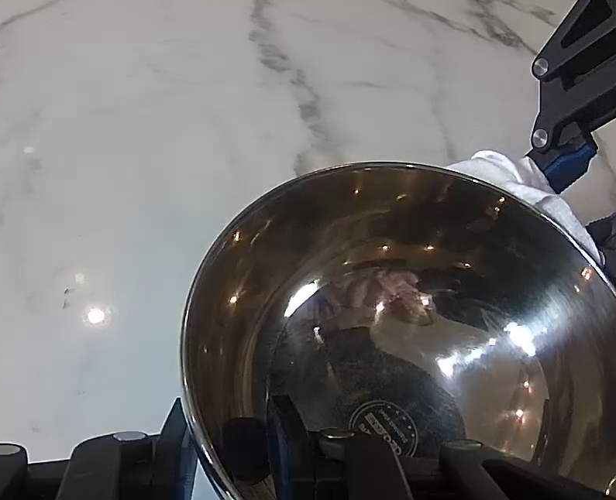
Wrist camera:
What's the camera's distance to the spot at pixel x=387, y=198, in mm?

181 millimetres

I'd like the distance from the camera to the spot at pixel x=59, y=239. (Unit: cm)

23.3 centimetres

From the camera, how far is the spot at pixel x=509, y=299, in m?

0.185 metres

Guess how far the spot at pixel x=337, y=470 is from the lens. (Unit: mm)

103 millimetres

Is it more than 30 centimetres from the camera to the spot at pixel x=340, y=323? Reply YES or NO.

NO

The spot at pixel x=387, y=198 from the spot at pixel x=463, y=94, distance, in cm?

20.3 centimetres

